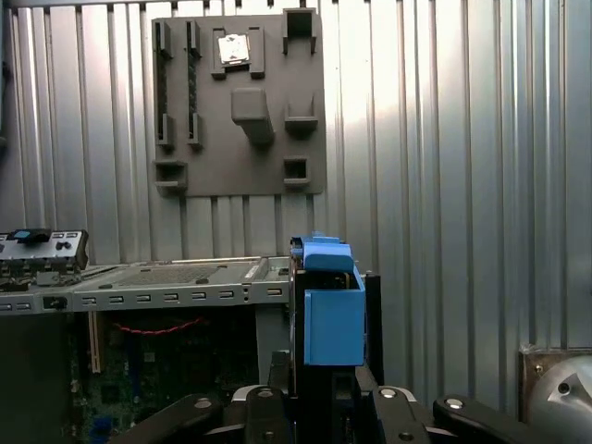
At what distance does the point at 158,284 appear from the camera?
305mm

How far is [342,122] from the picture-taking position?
456 mm

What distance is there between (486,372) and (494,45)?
0.413 metres

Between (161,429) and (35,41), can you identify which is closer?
(161,429)

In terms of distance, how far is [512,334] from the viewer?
1.516 ft

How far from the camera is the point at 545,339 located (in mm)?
463

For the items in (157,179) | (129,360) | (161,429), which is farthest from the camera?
(129,360)

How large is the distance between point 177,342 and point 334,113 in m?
0.342

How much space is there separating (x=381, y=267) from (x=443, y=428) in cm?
36.5

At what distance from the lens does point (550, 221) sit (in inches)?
18.08

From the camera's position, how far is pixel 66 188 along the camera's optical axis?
0.459 m

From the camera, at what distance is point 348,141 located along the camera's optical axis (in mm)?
456

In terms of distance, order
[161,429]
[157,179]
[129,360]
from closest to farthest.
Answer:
[161,429], [157,179], [129,360]

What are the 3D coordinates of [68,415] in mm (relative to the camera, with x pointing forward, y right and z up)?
(443, -278, -231)

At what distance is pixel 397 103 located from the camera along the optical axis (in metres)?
0.455

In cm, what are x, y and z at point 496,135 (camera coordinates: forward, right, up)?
(45.5, 25.1, 11.5)

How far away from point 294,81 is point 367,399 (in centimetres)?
40.5

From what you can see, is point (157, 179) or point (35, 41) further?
point (35, 41)

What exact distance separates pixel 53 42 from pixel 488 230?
59.4cm

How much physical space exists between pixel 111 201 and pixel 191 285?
23.8 cm

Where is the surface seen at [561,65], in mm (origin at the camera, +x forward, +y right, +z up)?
(453, 333, 202)

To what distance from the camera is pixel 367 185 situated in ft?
1.499
